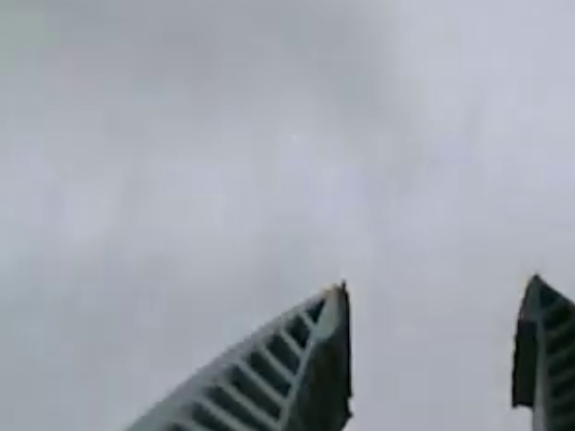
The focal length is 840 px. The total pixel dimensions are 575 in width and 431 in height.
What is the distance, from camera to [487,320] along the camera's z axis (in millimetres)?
163

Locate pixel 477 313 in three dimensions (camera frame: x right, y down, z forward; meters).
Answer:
(0.037, 0.019, 0.163)

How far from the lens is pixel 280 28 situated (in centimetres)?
14.8

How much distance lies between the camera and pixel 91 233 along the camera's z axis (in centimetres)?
16.3

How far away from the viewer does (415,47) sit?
0.147 metres

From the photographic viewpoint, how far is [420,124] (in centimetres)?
15.2

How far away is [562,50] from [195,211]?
0.074m

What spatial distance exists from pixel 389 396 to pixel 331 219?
0.126 ft

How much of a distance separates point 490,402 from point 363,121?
6.3cm

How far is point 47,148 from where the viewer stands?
6.23 inches

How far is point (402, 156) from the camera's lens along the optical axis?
0.154 m

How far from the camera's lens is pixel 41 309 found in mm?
169

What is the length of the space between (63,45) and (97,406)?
0.072 metres

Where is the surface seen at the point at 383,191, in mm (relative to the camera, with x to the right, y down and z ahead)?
(18, -4, 157)

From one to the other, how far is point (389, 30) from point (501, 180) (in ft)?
0.115

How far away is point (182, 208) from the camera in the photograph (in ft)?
0.527

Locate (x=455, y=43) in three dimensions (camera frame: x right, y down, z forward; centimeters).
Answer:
(3.0, -3.1, 14.7)

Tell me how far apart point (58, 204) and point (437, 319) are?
2.94 inches
